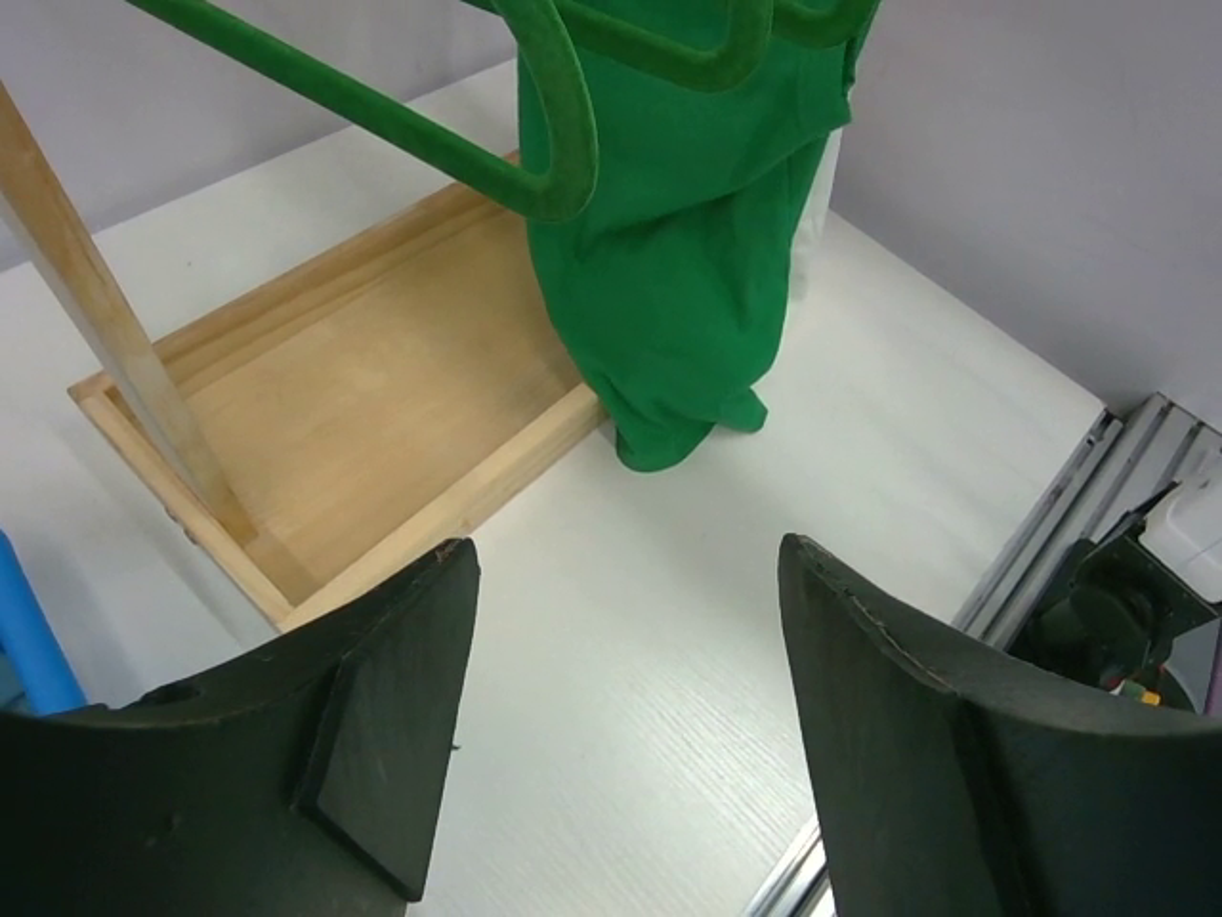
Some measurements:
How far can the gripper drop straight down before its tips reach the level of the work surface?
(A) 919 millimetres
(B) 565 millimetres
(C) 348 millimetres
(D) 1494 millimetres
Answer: (C)
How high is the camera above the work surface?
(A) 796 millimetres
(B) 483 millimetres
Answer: (B)
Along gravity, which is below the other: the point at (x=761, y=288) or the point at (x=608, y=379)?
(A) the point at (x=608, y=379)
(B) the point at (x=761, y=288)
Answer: (A)
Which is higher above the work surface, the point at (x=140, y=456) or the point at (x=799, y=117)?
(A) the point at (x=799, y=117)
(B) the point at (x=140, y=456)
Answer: (A)
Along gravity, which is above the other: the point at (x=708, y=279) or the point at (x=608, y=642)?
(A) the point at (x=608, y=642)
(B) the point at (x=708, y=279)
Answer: (B)
